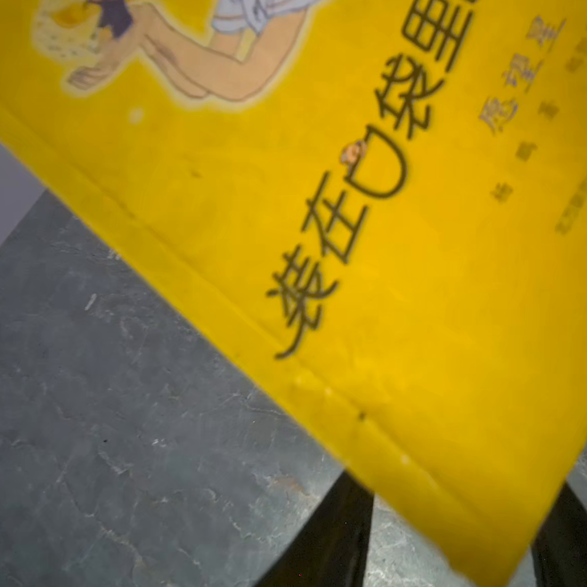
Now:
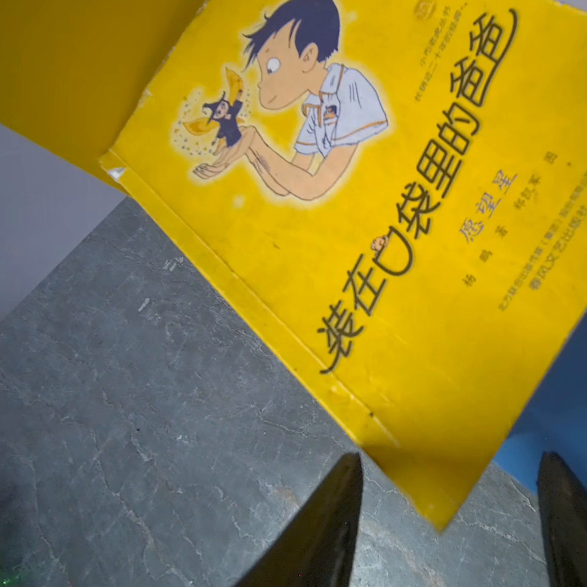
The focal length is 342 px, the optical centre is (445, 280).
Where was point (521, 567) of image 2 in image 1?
hidden
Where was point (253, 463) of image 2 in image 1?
[245, 456]
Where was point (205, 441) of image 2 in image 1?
[186, 441]
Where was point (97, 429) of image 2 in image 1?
[57, 448]
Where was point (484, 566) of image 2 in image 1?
hidden
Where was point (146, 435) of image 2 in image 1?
[116, 445]
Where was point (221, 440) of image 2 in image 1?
[205, 437]
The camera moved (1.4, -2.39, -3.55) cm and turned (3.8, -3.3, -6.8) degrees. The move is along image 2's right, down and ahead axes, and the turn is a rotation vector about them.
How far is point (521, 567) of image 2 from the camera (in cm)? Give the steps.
In image 1: hidden, so can't triangulate
Estimated depth ≈ 23.8 cm
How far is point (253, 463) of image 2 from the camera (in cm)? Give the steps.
In image 1: (245, 456)
Lens distortion: small, but non-square pixels can throw off triangulation
Estimated depth ≈ 30.4 cm
